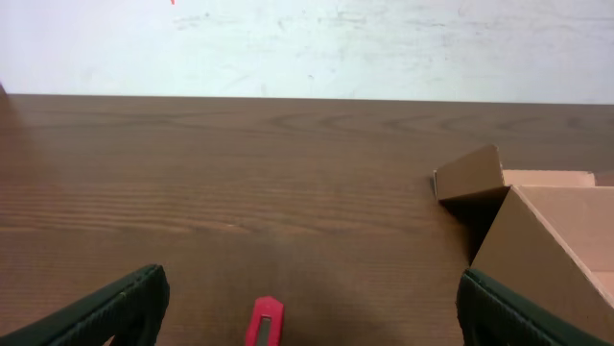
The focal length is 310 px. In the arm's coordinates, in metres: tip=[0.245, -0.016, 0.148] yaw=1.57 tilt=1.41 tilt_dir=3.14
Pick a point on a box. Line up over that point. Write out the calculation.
Box: at (547, 249)
Where the gripper would land: below the image
Error right in the image ≈ 0.158 m
Error up in the image ≈ 0.079 m
Image right, in the arm's axes = (cos(yaw), sin(yaw)) = (cos(1.57), sin(1.57)) = (0.001, 1.000)
Image up, in the arm's axes = (-sin(yaw), cos(yaw)) = (-1.000, 0.001)
Move = error right · image right + error up · image up = 0.158 · (0.001, 1.000) + 0.079 · (-1.000, 0.001) = (-0.079, 0.158) m
Goal = tip + move = (0.245, -0.016) + (-0.079, 0.158) = (0.166, 0.142) m
Distance to move = √((-0.079)² + 0.158²) = 0.177 m
Lined up already (within 0.02 m)? 0.177 ≥ 0.02, so no
